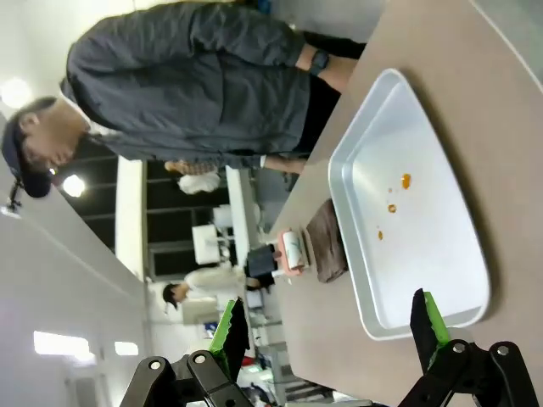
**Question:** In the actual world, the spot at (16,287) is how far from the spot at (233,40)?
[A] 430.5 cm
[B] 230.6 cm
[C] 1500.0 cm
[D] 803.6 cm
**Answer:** [B]

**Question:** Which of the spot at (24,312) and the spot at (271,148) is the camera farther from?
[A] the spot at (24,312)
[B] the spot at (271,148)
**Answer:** [A]

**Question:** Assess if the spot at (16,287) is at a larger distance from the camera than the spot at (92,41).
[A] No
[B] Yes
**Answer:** [B]

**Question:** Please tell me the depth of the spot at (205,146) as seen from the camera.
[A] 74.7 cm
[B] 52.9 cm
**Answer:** [A]

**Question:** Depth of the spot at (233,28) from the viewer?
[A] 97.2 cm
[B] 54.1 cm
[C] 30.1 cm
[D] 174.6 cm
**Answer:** [B]

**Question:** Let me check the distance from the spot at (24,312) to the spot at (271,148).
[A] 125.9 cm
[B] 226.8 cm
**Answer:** [B]

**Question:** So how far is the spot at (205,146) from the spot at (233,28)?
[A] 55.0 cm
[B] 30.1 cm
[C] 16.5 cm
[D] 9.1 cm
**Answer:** [B]

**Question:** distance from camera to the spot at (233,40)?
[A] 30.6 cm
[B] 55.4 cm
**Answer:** [B]

